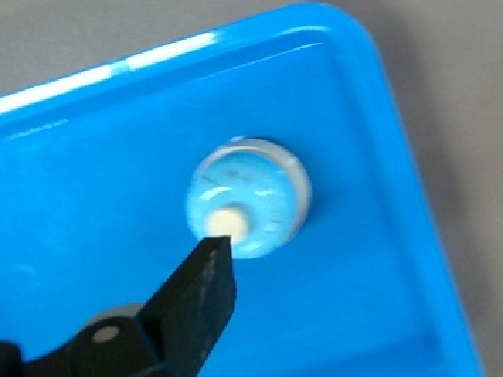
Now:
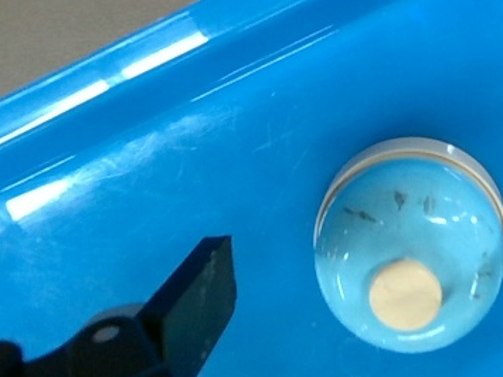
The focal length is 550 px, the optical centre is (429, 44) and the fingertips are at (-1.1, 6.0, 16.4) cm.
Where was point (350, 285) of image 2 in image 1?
[199, 214]
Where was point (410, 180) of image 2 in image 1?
[241, 165]
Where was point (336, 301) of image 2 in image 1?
[192, 219]
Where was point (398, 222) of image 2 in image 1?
[230, 187]
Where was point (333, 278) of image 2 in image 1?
[192, 208]
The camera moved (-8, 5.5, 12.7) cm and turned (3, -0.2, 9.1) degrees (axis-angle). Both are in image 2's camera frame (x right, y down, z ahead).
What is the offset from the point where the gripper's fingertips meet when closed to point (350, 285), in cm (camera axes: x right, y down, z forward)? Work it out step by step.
In image 1: (199, 214)
Lens distortion: small
Without the rotation = (199, 214) rotated by (-3, 0.2, -9.1) degrees = (229, 281)
Disparity in x = 229 - 350 = -121 px
Pixels from centre = 229 - 429 = -200 px
Depth = (focal length * move right - pixels from centre * move ahead) / disparity = (550 * (-8) - (-200) * 12.7) / (-121) = (-4400 - (-2540)) / (-121) = -1860 / (-121) = 15.4 cm
Right of the camera = (x - centre x) * depth / focal length = (350 - 429) * 15.4 / 550 = -2.2 cm
Down from the camera = (y - centre y) * depth / focal length = (285 - 44) * 15.4 / 550 = 6.7 cm
Offset = (right, down, depth) - fingertips = (-2.2, 6.7, 15.4) - (-1.1, 6.0, 16.4) = (-1.1, 0.7, -1.0) cm
Between the fingers? yes
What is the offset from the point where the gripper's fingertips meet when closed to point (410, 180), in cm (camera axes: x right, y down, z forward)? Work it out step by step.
In image 1: (241, 165)
Lens distortion: small
Without the rotation = (241, 165) rotated by (-3, 0.2, -9.1) degrees = (265, 224)
Disparity in x = 265 - 410 = -145 px
Pixels from centre = 265 - 429 = -164 px
Depth = (focal length * move right - pixels from centre * move ahead) / disparity = (550 * (-8) - (-164) * 12.7) / (-145) = (-4400 - (-2082.8)) / (-145) = -2317.2 / (-145) = 16.0 cm
Right of the camera = (x - centre x) * depth / focal length = (410 - 429) * 16.0 / 550 = -0.6 cm
Down from the camera = (y - centre y) * depth / focal length = (180 - 44) * 16.0 / 550 = 4.0 cm
Offset = (right, down, depth) - fingertips = (-0.6, 4.0, 16.0) - (-1.1, 6.0, 16.4) = (0.5, -2.0, -0.4) cm
Between the fingers? no
